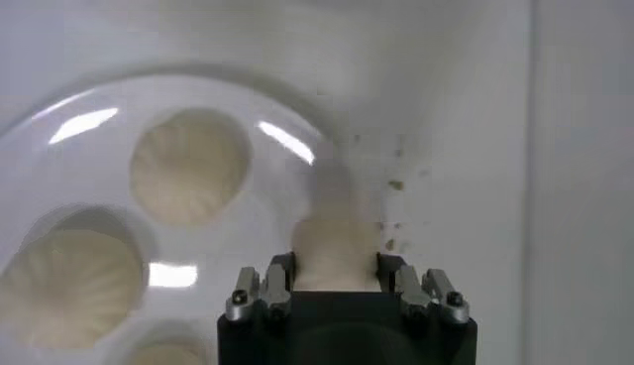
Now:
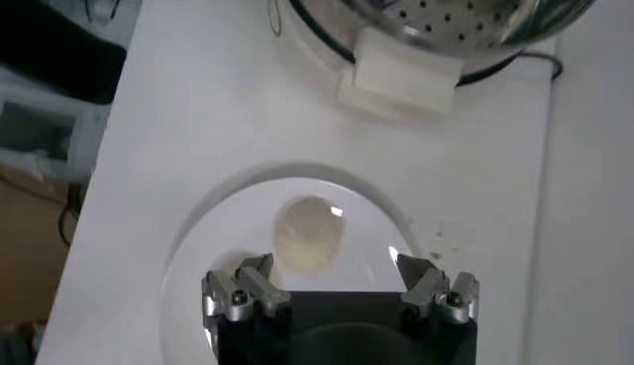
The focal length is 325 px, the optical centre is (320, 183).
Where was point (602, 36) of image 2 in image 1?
out of view
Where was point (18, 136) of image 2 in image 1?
out of view
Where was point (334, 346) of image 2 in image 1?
on the gripper
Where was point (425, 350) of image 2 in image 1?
on the gripper
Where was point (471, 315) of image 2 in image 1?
on the gripper
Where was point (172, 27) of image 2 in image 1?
out of view
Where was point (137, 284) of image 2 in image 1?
out of view
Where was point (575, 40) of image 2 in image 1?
out of view
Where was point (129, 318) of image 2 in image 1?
out of view
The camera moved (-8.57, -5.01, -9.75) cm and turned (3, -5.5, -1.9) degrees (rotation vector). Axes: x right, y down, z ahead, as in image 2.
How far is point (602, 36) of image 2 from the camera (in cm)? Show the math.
Match in image 1: out of view, so can't triangulate
Depth by eye ≈ 49.6 cm
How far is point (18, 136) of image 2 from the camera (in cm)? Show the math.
Match in image 1: out of view, so can't triangulate
Depth by eye ≈ 82.0 cm
